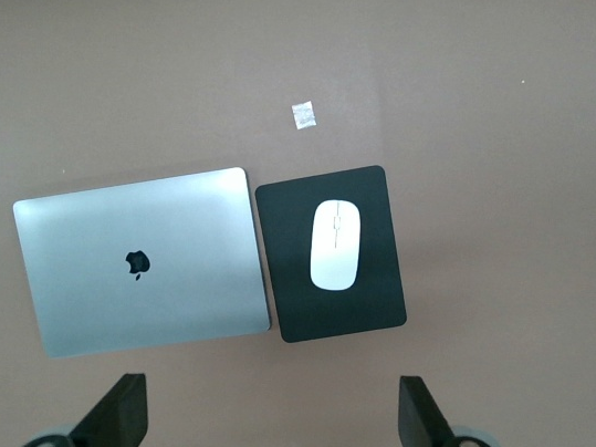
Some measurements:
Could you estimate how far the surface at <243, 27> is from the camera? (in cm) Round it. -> From the lens, the surface at <243, 27> is about 51 centimetres away.
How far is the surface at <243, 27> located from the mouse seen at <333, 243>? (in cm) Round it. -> distance from the surface at <243, 27> to the mouse seen at <333, 243> is roughly 28 centimetres
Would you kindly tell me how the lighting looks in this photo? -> Soft and slightly dim.
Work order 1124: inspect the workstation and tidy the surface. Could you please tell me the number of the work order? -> The work order number is 1124.
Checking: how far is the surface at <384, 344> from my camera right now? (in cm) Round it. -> The distance between the camera and the surface at <384, 344> comes out to 55 centimetres.
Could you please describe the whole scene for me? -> A closed silver laptop with a dark Apple logo lies on a plain brownish surface, next to a white mouse on a dark mouse pad. A small whitish square piece lies above them, and two dark gripper fingers are visible at the bottom edge.
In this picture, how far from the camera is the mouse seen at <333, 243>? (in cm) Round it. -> In camera coordinates, the mouse seen at <333, 243> has a depth of 54 centimetres.
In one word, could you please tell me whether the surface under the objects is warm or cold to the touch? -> Unknown
